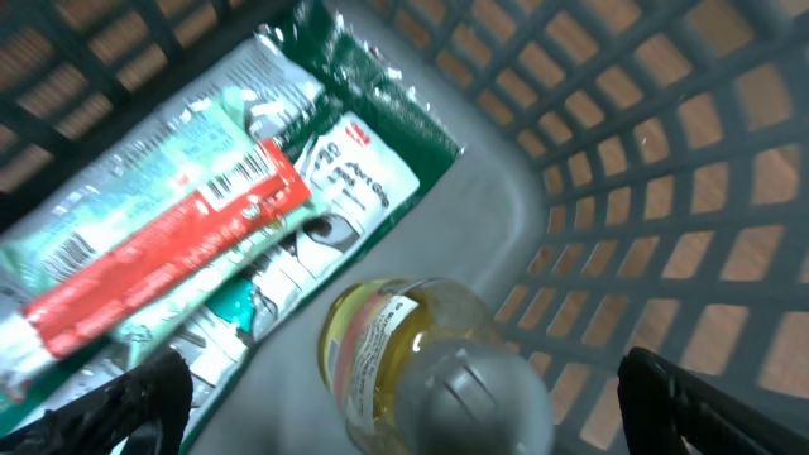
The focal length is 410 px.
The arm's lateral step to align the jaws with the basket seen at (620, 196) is 4 inches right.
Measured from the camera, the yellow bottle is 3 inches away.
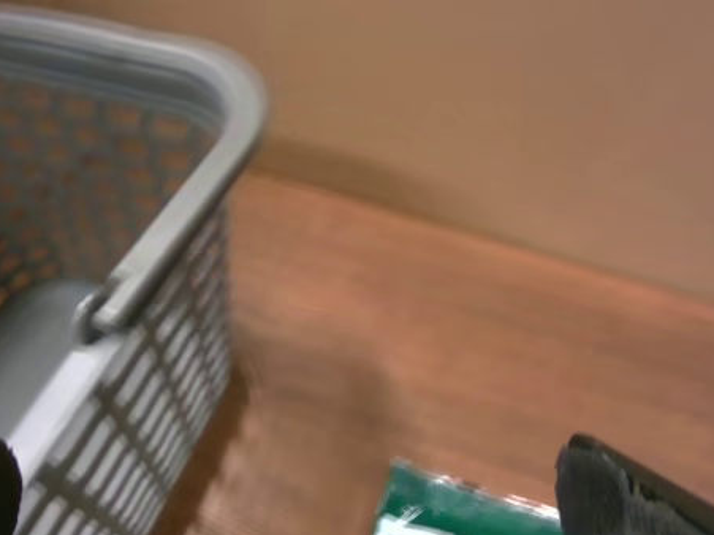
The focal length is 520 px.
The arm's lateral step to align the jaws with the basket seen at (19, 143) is 8 inches left.
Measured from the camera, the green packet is 15 inches away.
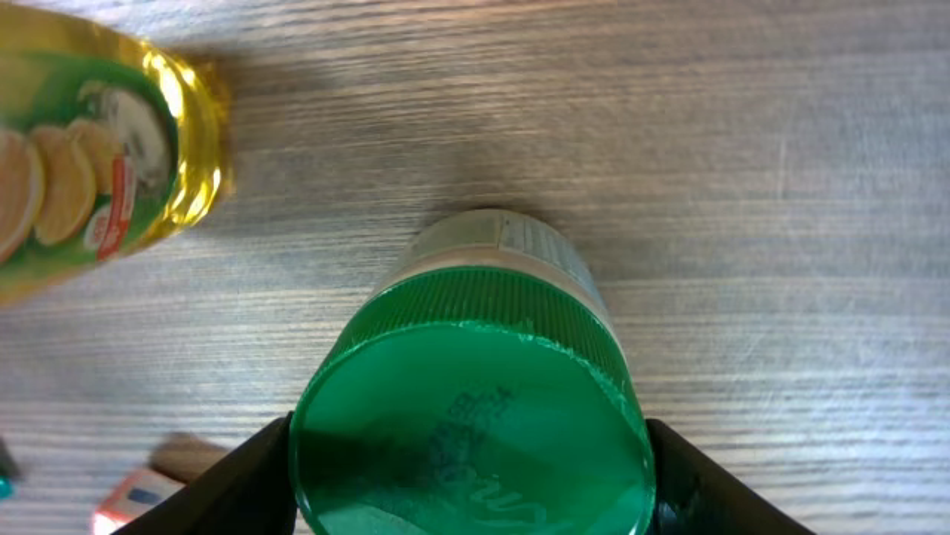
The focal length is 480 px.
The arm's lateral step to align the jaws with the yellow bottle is 3 inches left.
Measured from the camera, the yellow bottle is 4 inches away.
